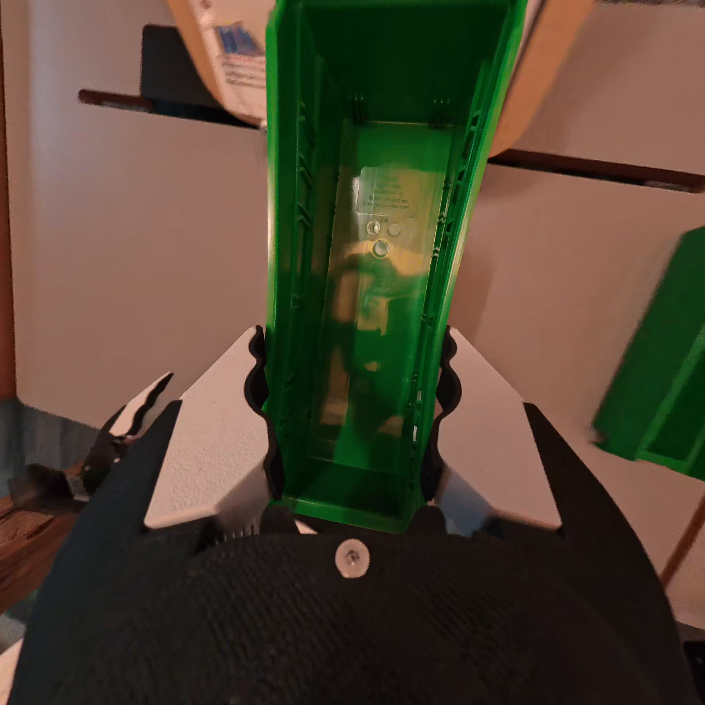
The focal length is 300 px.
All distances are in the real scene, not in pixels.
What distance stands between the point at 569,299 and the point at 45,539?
122.3 cm

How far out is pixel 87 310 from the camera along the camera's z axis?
0.56 meters

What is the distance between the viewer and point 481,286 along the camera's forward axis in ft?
1.38

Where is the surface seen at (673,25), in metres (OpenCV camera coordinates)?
(0.358, -0.365, 0.331)

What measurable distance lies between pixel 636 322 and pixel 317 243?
447 millimetres

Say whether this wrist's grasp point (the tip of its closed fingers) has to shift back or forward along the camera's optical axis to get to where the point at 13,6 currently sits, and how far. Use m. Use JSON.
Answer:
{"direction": "forward", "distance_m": 0.326}

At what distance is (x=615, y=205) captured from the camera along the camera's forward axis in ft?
1.22

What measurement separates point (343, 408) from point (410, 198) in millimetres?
151

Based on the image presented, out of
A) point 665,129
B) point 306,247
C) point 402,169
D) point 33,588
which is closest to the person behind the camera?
point 306,247

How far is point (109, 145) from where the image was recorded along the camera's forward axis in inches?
19.26

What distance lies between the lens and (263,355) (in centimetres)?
12.6

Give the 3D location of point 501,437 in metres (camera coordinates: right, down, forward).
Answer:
(0.038, 0.022, 0.076)

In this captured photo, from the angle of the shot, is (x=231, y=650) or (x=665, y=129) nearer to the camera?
(x=231, y=650)

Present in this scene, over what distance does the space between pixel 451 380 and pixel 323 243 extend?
0.435 ft

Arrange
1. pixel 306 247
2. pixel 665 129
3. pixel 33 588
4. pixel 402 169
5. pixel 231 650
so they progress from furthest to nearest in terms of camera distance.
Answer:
pixel 33 588 → pixel 665 129 → pixel 402 169 → pixel 306 247 → pixel 231 650

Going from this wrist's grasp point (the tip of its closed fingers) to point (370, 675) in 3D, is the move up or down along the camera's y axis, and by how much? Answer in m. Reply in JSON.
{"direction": "down", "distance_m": 0.056}

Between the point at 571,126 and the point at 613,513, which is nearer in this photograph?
the point at 613,513

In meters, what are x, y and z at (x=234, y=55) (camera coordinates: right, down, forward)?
(-0.114, -0.287, 0.285)

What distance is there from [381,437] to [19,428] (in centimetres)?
261.1

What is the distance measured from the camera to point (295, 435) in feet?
0.64

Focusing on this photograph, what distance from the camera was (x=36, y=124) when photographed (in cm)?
50.8

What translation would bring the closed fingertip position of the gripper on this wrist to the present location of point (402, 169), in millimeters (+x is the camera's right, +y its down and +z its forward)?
(32, -105, 40)

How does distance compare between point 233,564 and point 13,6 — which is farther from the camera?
point 13,6

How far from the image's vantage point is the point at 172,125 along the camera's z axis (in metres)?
0.46

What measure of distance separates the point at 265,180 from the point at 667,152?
518 millimetres

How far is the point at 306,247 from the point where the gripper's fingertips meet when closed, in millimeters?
55

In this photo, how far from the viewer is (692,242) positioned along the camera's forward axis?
341 millimetres
